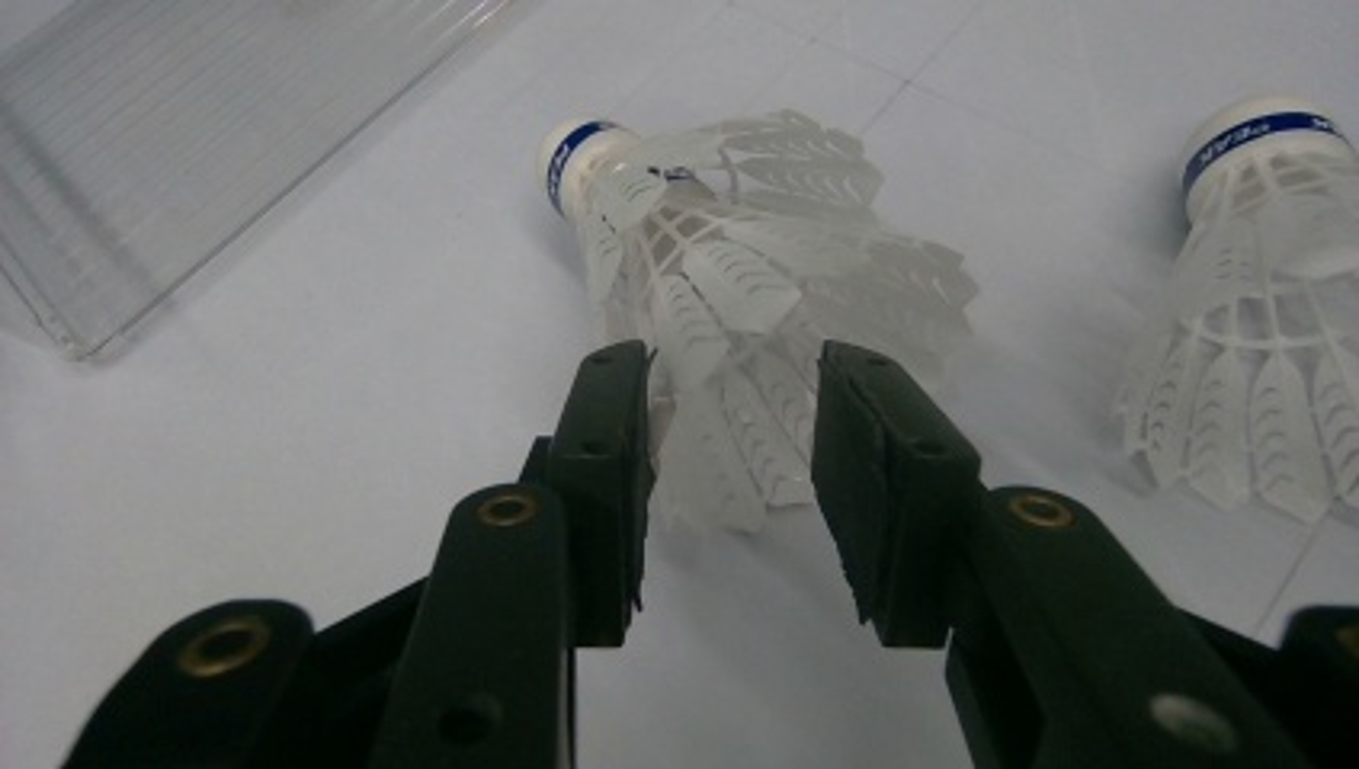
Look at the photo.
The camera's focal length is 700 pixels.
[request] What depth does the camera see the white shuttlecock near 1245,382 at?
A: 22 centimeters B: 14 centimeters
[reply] B
